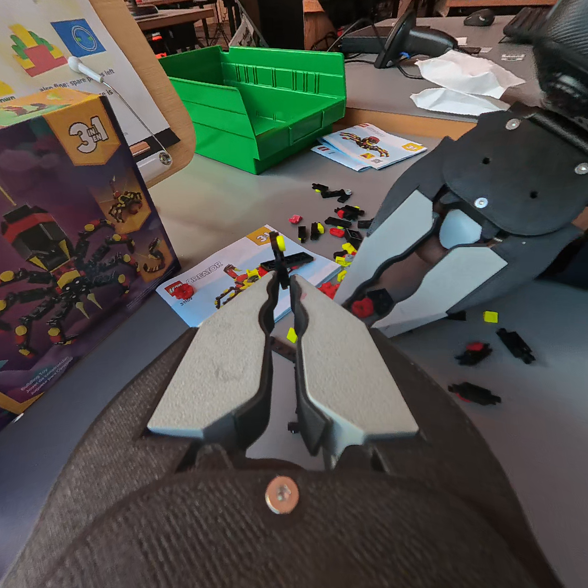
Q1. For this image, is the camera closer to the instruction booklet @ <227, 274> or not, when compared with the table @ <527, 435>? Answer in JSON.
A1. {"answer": false}

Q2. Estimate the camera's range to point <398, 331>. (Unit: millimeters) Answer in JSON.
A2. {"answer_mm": 187}

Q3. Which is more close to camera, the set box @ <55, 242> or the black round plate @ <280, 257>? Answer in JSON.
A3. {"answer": "black round plate"}

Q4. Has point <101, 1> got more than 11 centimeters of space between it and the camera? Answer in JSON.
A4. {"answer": true}

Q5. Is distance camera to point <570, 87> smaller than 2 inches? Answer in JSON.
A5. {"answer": false}

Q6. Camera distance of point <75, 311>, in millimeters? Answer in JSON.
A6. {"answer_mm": 185}

